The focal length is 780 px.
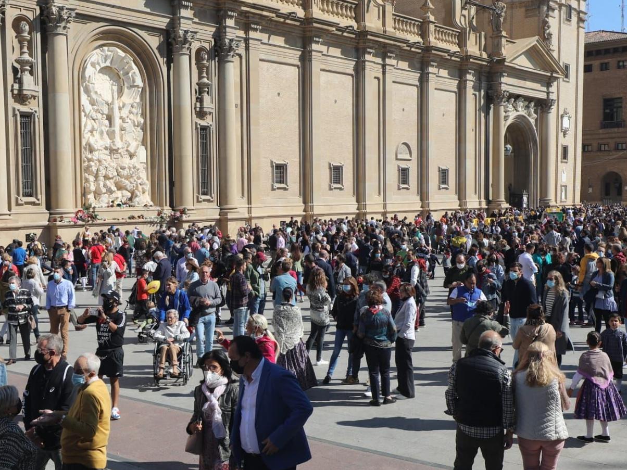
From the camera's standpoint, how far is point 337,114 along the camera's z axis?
3911cm

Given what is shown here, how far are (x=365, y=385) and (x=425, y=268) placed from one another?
6165 mm

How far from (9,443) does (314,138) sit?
107 ft

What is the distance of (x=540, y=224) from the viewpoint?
122 ft

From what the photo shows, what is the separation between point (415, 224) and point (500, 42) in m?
20.5

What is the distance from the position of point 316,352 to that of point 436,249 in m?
17.0

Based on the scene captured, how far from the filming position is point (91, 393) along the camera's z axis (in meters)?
5.95

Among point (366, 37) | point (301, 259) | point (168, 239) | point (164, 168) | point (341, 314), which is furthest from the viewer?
point (366, 37)

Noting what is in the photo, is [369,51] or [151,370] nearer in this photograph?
[151,370]

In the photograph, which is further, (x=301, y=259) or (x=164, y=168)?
(x=164, y=168)

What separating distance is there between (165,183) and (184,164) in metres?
1.09

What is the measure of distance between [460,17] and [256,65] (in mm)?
18395

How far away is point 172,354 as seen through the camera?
12.0 meters

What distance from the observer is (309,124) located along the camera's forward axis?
37120 mm

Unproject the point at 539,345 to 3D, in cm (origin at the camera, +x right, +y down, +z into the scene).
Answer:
(195, 96, 685)

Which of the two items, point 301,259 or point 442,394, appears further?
point 301,259

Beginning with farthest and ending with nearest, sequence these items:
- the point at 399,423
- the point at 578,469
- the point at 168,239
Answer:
the point at 168,239 > the point at 399,423 > the point at 578,469

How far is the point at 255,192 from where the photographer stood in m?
34.4

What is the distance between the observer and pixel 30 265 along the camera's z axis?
1467 cm

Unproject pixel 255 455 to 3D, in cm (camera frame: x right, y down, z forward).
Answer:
(-42, 161, 569)

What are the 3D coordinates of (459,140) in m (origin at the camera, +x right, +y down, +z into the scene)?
(8.70, -5.68, 47.46)

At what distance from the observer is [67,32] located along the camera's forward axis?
87.5ft

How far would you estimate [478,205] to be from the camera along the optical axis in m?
48.8
